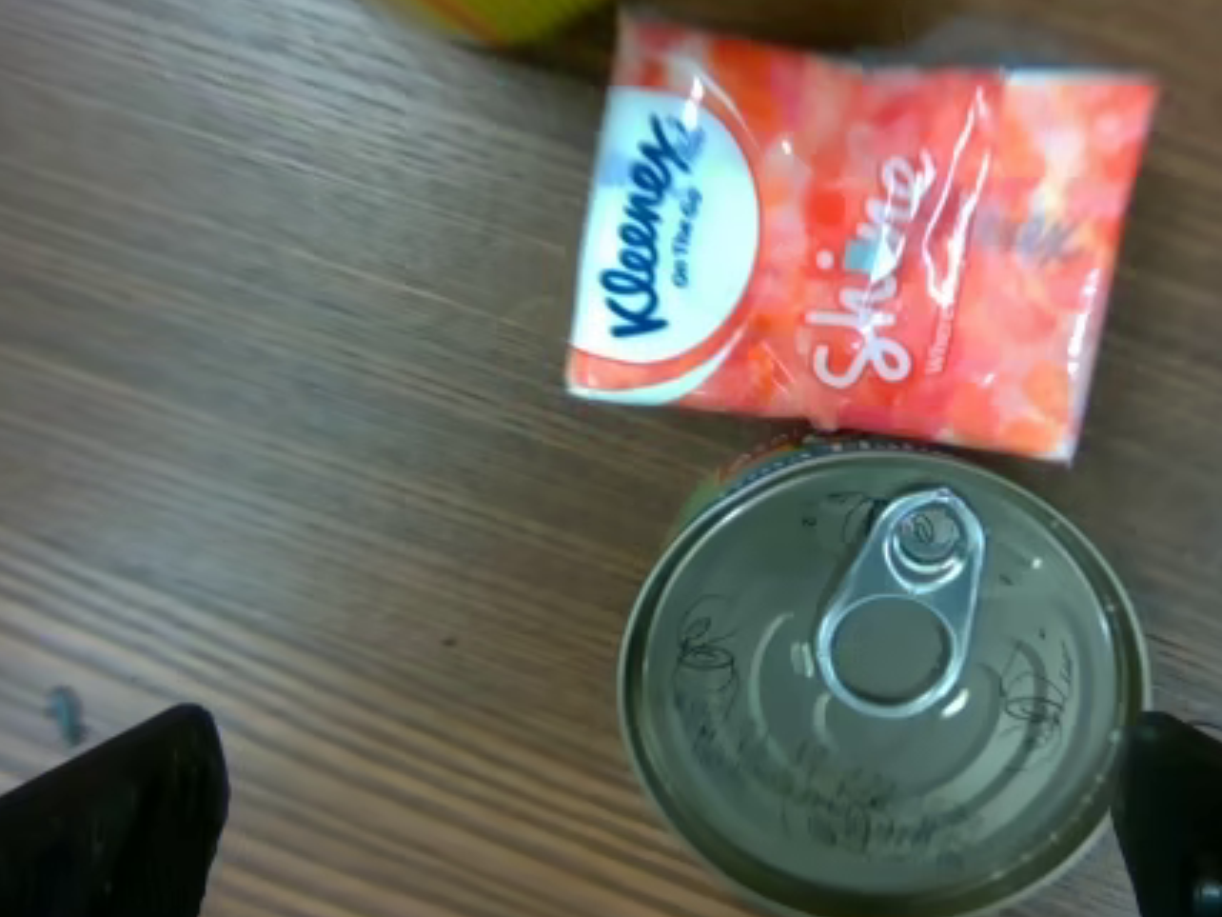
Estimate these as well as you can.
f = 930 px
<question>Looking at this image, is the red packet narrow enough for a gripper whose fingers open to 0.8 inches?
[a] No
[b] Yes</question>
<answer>a</answer>
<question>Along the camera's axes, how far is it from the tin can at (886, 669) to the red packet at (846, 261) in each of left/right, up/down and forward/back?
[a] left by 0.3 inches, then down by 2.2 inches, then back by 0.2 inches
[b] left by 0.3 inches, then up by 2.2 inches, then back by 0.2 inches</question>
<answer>b</answer>
